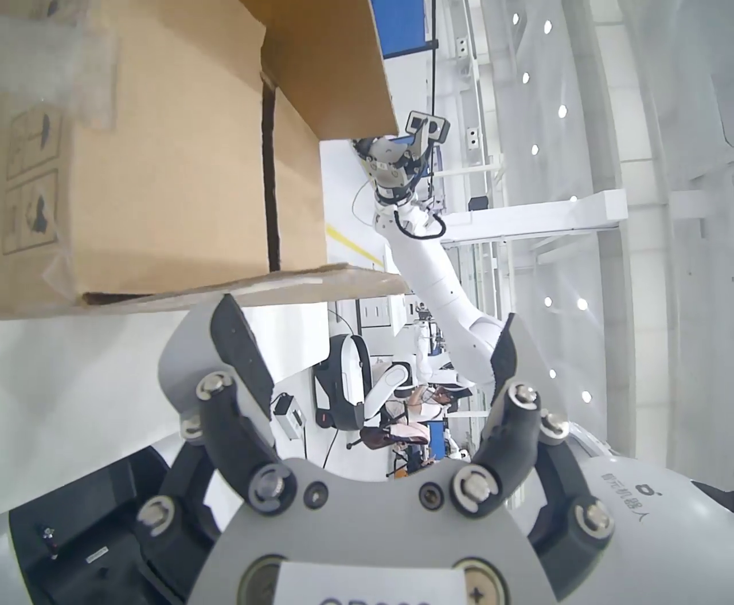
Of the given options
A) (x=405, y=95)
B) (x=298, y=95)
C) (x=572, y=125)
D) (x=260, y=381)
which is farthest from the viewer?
(x=572, y=125)

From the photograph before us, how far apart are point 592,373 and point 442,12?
22.084ft

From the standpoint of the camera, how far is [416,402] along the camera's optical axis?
2.415 m

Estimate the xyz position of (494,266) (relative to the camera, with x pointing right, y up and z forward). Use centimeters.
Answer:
(294.1, 88.0, 672.7)

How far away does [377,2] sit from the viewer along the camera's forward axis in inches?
80.36

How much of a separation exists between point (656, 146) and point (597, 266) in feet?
6.481

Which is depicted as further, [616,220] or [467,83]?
[467,83]

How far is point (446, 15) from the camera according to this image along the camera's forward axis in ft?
13.624

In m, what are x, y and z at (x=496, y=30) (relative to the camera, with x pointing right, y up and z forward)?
(2.266, 5.102, 4.748)

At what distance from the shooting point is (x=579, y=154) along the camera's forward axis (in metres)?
4.346

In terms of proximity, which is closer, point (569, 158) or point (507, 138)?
point (569, 158)

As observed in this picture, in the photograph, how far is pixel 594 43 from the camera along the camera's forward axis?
11.604 feet

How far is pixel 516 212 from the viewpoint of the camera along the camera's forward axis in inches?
204.10

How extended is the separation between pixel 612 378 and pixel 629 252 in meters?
2.237

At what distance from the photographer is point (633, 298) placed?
12.583 feet

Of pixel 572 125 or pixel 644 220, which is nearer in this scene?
pixel 644 220

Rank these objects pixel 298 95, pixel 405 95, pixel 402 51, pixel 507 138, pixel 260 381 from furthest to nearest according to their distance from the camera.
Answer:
1. pixel 507 138
2. pixel 405 95
3. pixel 402 51
4. pixel 298 95
5. pixel 260 381

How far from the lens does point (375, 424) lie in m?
2.705

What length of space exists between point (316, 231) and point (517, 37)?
7117mm

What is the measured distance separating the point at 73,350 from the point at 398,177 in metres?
0.424

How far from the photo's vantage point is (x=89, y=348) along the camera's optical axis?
0.759ft

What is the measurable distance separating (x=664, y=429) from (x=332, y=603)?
238.27 inches

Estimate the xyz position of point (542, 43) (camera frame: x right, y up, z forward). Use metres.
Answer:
(3.004, 4.665, 4.513)
